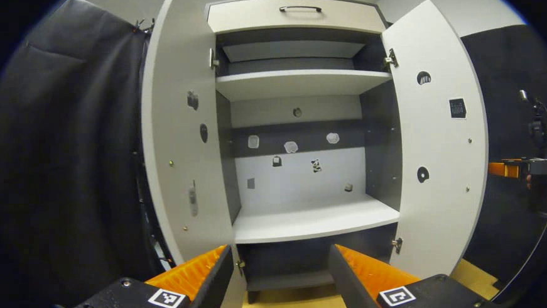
So how far away from us is the point at (264,58) in this picture?
Answer: 67.7 cm
Can you tell how far the point at (259,247) is from the camera?
Answer: 70.4 cm
Need to know how much deeper the point at (349,198) is than the point at (220,17).
Answer: 26.4 cm
Tell me the distance between the camera and the point at (211,209).
Answer: 33.6 cm
depth of the point at (215,188)
Answer: 38.4 cm
